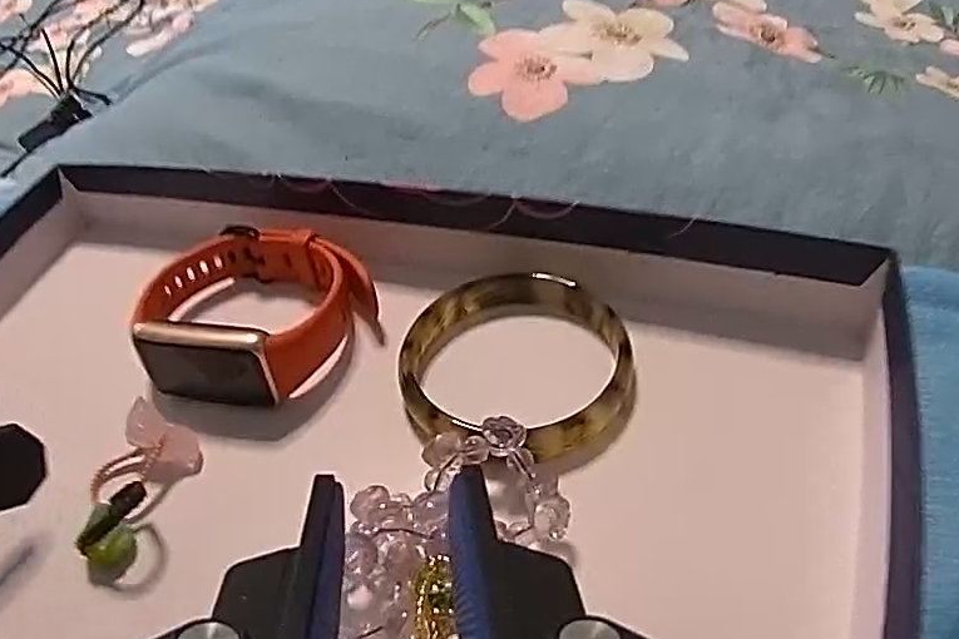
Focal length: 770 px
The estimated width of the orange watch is 68 mm.
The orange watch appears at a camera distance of 202 mm.
